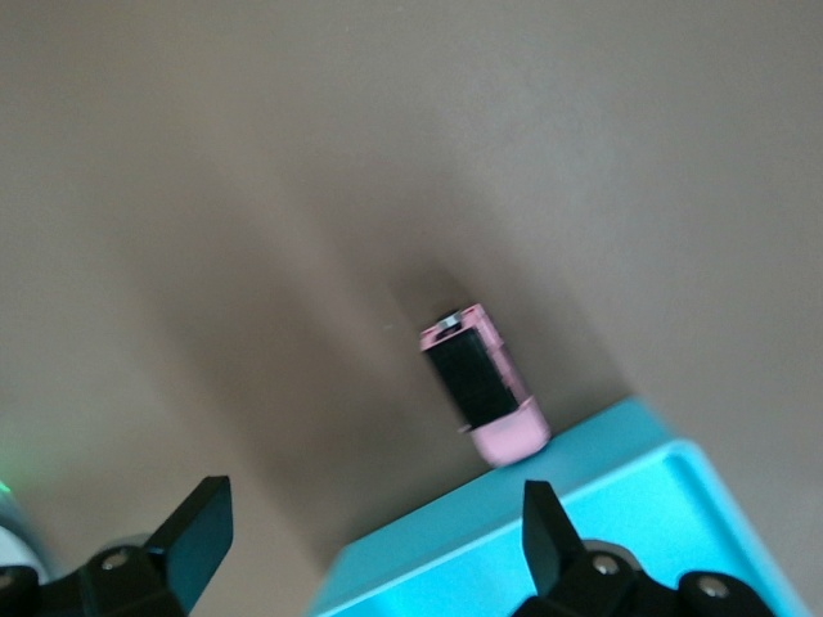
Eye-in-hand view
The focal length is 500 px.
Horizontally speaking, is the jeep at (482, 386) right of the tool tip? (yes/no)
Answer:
Yes.
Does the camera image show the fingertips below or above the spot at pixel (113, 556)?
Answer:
Above.
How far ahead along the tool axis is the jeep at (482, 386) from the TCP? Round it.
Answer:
0.20 m.
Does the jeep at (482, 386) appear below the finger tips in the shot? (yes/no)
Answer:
No.
